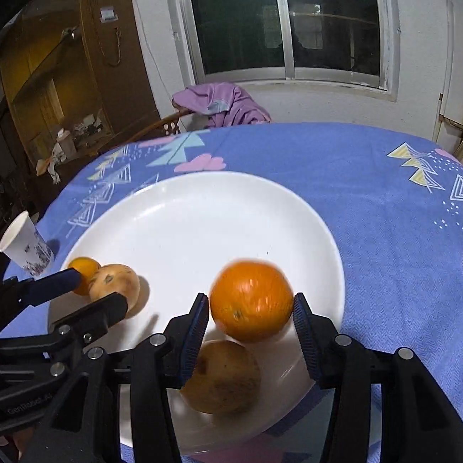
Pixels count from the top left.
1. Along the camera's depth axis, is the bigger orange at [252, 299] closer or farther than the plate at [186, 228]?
closer
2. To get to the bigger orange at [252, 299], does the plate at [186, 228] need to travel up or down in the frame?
down
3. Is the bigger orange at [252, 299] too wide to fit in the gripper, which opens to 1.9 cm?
yes
